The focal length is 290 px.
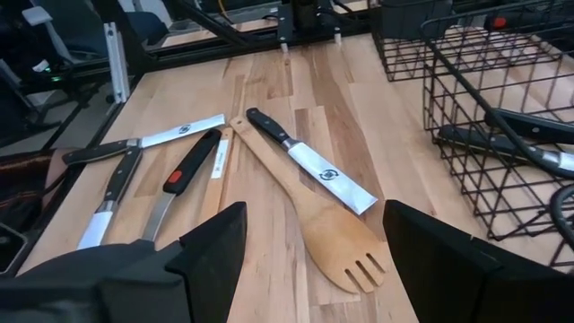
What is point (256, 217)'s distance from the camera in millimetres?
313

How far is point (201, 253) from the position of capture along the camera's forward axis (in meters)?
0.066

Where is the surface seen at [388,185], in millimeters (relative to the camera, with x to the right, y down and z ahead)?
(104, 25, 315)

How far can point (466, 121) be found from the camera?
1.185 ft

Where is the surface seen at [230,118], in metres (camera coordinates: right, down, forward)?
(-0.095, -0.066, 0.450)

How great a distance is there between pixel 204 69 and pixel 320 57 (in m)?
0.236

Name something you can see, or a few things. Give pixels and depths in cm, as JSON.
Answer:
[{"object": "slotted wooden spoon", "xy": [308, 211], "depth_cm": 30.5}, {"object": "black-handled knife", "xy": [308, 161], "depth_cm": 34.5}]

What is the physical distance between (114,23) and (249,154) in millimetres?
405

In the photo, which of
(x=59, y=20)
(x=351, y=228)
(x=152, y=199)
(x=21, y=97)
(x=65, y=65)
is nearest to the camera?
(x=351, y=228)

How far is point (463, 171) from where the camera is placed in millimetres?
306

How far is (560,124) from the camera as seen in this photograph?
11.96 inches

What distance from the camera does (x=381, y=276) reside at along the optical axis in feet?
0.814

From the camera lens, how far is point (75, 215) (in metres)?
0.358

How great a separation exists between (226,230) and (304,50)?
1.793ft

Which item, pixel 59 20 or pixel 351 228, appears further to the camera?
pixel 59 20

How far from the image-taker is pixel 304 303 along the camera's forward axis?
244mm

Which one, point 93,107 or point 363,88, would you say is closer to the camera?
point 363,88

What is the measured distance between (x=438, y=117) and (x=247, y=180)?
0.847 feet
